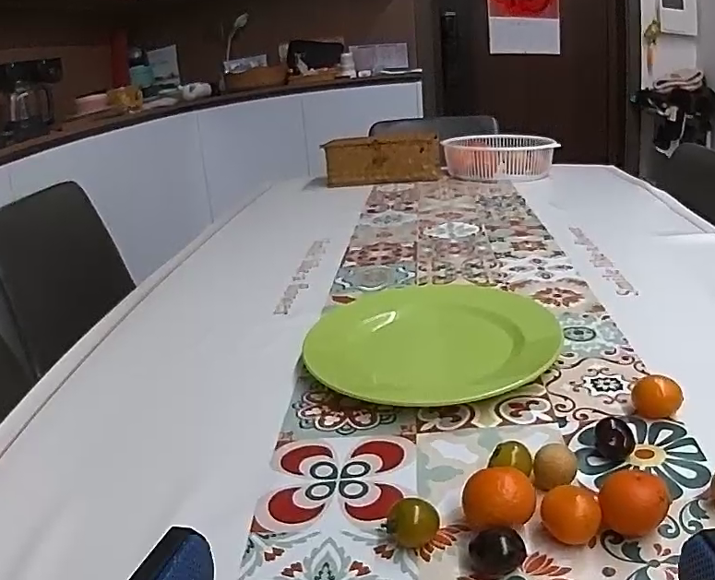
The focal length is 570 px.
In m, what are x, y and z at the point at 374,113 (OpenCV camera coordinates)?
(0.048, -0.683, 2.127)

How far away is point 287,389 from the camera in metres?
0.46

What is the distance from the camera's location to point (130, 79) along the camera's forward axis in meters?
2.31

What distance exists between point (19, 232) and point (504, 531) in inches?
44.81

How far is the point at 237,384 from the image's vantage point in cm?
47.6

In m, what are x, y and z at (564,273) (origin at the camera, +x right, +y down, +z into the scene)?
(0.239, -0.023, 0.632)

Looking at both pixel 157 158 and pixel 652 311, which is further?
pixel 157 158

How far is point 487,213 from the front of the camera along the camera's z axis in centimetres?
92.3

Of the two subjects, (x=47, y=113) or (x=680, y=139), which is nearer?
(x=47, y=113)

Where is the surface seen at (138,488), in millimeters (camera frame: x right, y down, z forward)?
(-156, 130, 357)

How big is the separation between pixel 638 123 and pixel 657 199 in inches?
61.82

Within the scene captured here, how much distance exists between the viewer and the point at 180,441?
15.92 inches

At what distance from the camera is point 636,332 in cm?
47.7

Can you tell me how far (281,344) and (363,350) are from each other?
0.09 m

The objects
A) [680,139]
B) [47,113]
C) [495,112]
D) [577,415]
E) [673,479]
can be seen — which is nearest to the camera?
[673,479]

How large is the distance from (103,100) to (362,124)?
3.212 feet

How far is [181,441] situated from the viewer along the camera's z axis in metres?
0.40

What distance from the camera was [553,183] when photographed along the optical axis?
112.1cm

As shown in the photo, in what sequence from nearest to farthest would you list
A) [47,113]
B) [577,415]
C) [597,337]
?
[577,415] < [597,337] < [47,113]

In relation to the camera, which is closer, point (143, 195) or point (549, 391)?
point (549, 391)

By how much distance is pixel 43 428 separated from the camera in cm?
44.5

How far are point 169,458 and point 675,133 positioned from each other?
2.28 meters

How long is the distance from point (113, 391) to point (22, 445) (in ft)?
0.34
